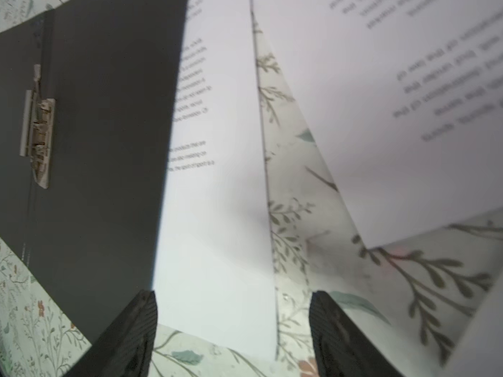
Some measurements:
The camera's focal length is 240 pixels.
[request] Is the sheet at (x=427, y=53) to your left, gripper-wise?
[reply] No
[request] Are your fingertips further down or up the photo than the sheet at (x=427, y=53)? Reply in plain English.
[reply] In the photo, the fingertips appear further down.
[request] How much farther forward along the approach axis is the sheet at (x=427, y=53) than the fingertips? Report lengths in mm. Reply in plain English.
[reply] It's 40 mm.
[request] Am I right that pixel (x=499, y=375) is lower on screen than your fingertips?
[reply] Yes.
